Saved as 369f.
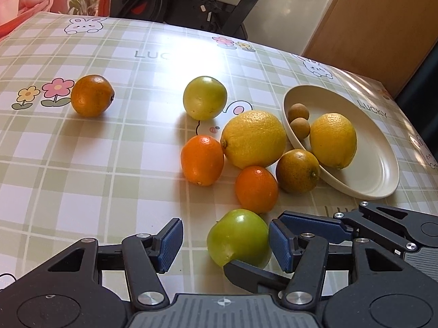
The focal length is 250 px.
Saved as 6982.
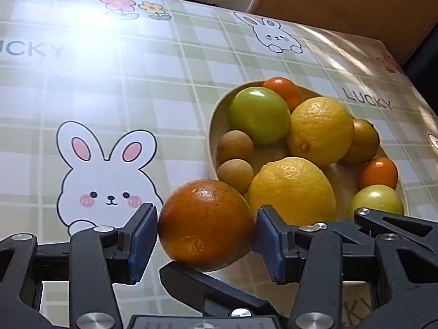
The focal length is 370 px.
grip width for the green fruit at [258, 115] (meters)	0.05
